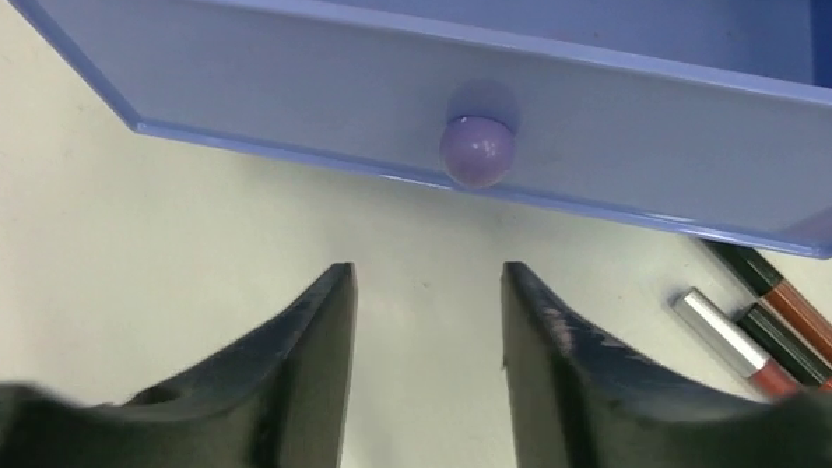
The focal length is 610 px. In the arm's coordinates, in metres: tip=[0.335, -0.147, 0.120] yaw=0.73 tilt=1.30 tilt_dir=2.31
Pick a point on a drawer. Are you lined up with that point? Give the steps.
Drawer: pixel (708, 35)
Where the gripper would land, going straight down: (435, 353)
Offset right in the image ≈ 0.093 m
Offset up in the image ≈ 0.087 m
Image right, in the arm's axes = (cos(yaw), sin(yaw)) = (cos(0.73), sin(0.73)) = (0.745, 0.667)
Image up, in the arm's axes = (-sin(yaw), cos(yaw)) = (-0.667, 0.745)
Move = offset right × image right + offset up × image up = 0.093 × (0.745, 0.667) + 0.087 × (-0.667, 0.745) = (0.011, 0.127) m
Target = tip + move = (0.335, -0.147) + (0.011, 0.127) = (0.346, -0.020) m
Length of the move = √(0.011² + 0.127²) = 0.127 m
Lined up (within 0.02 m)? 0.127 ≥ 0.02, so no
